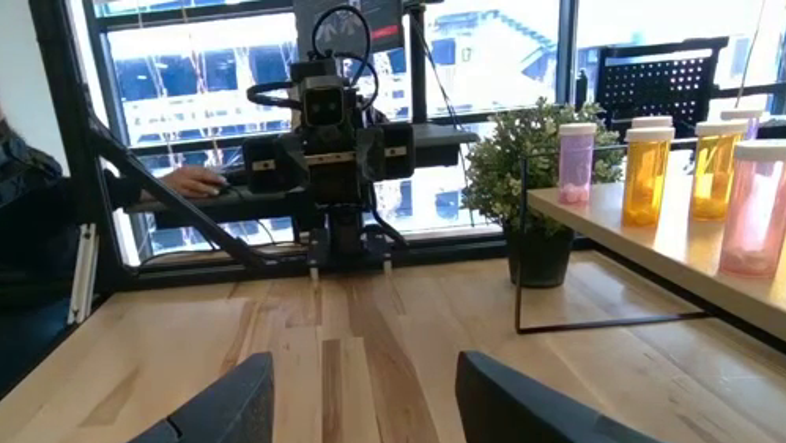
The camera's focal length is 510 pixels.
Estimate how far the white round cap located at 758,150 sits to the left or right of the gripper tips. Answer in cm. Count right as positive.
17.9
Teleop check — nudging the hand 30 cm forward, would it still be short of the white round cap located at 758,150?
No.
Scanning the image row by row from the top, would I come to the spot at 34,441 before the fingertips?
No.
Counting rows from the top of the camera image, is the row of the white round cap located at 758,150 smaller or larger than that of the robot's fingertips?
Smaller.
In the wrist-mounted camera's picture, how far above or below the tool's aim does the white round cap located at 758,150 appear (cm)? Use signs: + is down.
-3.3
